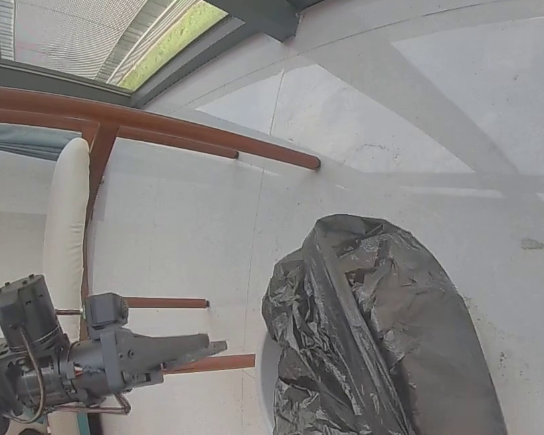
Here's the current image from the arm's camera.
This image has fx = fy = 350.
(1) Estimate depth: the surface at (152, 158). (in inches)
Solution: 66.9 inches.
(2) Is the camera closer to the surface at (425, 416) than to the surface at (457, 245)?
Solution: Yes.
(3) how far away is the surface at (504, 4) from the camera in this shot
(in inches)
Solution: 17.4 inches.
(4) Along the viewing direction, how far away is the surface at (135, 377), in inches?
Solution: 11.2 inches.
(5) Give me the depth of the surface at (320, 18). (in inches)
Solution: 32.4 inches.
